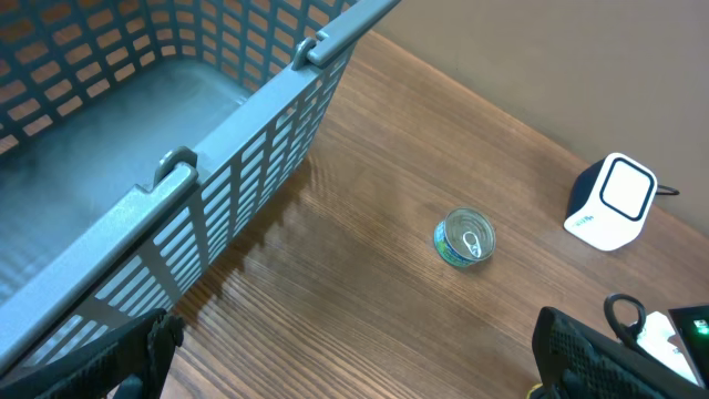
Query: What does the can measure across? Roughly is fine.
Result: 8 cm.
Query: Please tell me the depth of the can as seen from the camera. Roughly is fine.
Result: 47 cm.
